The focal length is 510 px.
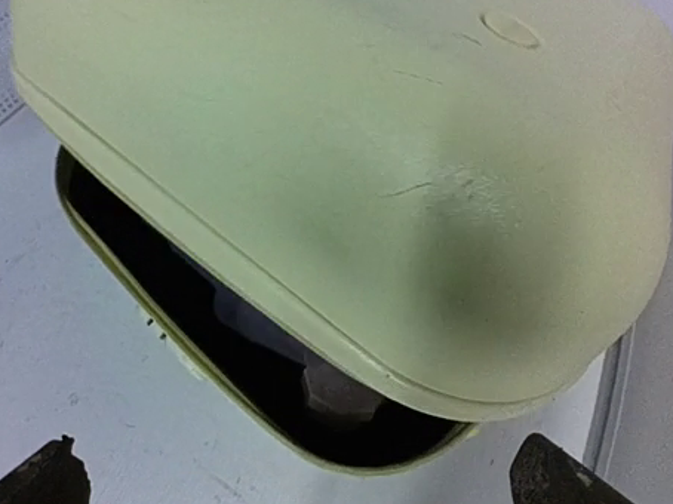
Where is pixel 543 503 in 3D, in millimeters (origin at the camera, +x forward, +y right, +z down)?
(85, 40, 48)

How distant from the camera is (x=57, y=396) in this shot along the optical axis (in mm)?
406

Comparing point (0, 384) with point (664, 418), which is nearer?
point (664, 418)

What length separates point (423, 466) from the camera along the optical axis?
38.7cm

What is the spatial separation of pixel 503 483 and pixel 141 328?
34.3 centimetres

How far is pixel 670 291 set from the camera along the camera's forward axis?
1.309 ft

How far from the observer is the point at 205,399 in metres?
0.411

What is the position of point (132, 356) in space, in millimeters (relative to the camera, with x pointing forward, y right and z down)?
(427, -181, 96)

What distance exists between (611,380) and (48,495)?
46.9 cm

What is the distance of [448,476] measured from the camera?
0.383 m

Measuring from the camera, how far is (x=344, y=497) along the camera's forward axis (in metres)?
0.376

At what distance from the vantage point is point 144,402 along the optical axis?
1.340ft

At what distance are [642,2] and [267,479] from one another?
25.47 inches

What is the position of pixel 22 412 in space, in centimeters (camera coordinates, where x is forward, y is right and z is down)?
(39.7, -28.8, 15.6)

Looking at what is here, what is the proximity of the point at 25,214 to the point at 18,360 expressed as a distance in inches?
6.79

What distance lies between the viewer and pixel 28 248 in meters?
0.475

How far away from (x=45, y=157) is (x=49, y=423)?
0.315m

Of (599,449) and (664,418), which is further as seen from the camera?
(599,449)

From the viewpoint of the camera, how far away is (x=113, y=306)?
0.449 meters
